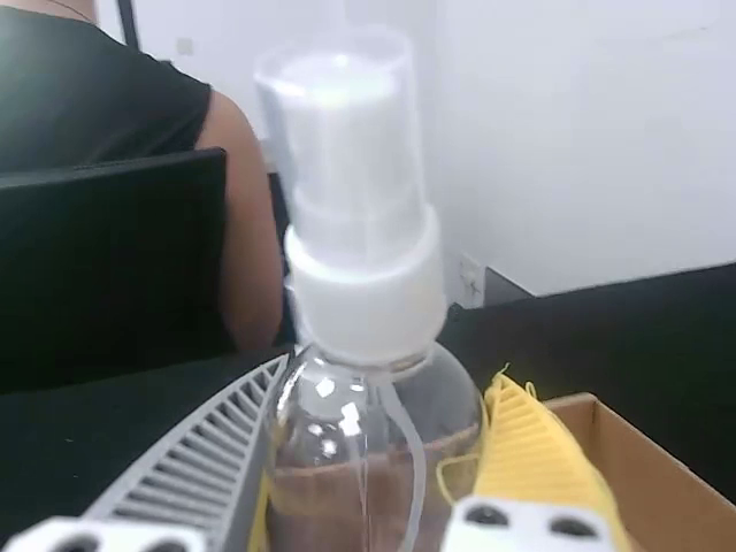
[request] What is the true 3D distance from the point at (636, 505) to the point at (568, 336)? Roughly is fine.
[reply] 0.22 m
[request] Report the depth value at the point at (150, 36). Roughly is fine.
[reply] 1.95 m
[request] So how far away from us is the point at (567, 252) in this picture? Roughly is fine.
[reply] 1.23 m
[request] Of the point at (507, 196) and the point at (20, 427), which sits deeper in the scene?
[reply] the point at (507, 196)
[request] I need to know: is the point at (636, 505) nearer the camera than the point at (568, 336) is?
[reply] yes
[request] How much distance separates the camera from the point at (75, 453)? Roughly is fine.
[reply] 0.33 m
